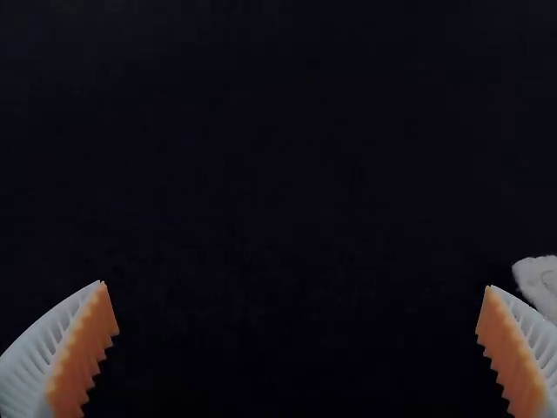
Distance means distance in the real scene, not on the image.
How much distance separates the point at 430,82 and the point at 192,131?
163 mm

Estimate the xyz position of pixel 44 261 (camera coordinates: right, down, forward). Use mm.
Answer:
(-126, 22, 206)

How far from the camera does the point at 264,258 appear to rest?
0.719 feet

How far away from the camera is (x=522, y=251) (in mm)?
231

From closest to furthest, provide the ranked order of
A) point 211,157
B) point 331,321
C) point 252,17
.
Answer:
point 331,321 < point 211,157 < point 252,17

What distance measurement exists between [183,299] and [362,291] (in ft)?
0.262

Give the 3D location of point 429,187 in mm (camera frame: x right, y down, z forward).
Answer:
(70, -16, 252)

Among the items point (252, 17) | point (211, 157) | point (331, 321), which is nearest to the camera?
point (331, 321)

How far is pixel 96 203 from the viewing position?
0.228 meters

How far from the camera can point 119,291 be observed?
0.202m

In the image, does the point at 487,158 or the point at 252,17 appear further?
the point at 252,17

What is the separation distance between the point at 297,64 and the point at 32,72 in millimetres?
199

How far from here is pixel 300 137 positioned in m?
0.265

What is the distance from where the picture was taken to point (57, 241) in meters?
0.213

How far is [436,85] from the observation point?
1.005ft

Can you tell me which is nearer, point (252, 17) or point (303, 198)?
point (303, 198)

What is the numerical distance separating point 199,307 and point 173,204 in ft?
0.191

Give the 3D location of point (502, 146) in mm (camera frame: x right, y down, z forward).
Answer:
(128, -45, 277)

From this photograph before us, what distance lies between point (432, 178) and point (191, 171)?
13.0 centimetres

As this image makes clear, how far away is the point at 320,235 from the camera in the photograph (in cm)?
22.9

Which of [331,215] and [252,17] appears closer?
[331,215]

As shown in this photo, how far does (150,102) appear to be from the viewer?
10.78 inches

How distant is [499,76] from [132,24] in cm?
28.8
